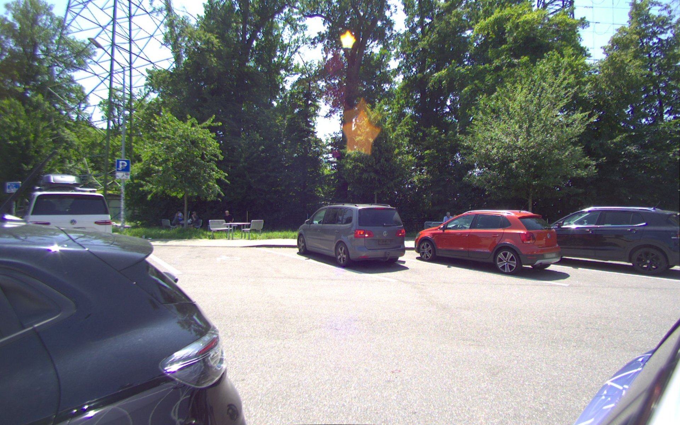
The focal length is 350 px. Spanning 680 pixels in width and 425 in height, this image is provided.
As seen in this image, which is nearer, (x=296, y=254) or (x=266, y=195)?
(x=296, y=254)

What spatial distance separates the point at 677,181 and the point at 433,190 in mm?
13040

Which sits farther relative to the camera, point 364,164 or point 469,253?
point 364,164

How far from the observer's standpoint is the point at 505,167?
17960 mm

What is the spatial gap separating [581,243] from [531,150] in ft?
26.3

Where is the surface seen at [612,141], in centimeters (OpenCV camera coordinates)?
(1541, -356, 1952)

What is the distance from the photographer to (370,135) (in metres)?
18.3

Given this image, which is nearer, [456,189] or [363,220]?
[363,220]

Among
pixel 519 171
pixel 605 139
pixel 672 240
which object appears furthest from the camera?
pixel 605 139

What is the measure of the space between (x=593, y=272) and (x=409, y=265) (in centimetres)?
436

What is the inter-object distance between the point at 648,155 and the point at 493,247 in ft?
54.5

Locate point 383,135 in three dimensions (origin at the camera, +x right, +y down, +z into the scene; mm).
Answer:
(2525, -3713, 18698)

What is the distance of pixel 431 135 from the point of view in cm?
2506

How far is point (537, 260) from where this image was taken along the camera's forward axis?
25.9 ft

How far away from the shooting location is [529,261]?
793 cm

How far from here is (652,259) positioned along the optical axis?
8266mm

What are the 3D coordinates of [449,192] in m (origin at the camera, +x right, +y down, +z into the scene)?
(7.93, -1.09, 24.35)

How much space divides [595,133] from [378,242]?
20409 millimetres

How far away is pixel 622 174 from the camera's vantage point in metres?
23.3

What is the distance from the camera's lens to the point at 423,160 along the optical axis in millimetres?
30062

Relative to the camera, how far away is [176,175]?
19414 millimetres

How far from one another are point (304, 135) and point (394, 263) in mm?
19356

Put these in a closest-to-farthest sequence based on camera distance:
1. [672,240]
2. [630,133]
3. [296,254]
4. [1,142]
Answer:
[672,240]
[296,254]
[630,133]
[1,142]
